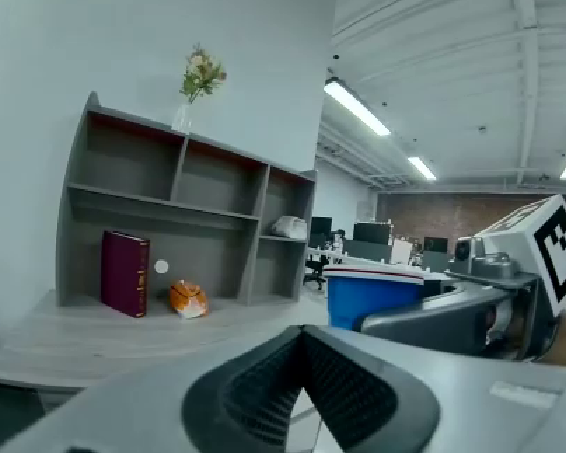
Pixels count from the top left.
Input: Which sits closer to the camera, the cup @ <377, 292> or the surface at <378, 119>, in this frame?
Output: The closer one is the cup @ <377, 292>.
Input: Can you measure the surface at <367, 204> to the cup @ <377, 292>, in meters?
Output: They're about 5.45 meters apart.
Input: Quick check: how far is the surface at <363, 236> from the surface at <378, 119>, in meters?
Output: That's roughly 1.66 meters.
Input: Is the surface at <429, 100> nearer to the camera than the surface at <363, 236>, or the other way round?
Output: Pretty sure it's the surface at <429, 100>.
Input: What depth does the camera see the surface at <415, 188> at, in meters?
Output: 4.66 meters or so.
